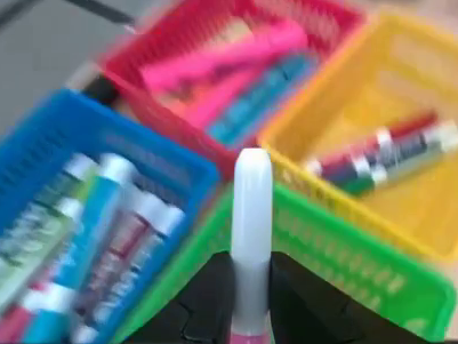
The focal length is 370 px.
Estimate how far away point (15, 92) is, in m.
1.265
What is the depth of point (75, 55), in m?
1.346
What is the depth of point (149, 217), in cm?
22.1
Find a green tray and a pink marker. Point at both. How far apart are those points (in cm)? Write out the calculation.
Green tray: at (387, 281), depth ≈ 18.0 cm
Pink marker: at (282, 38), depth ≈ 26.8 cm
Offset across the image ≈ 16.3 cm
Depth offset = 26.8 − 18.0 = 8.8 cm
Straight-line distance = √(offset across the image² + depth offset²) = √(16.3² + 8.8²) = 18.5 cm
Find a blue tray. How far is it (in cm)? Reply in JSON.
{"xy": [72, 125], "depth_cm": 22.6}
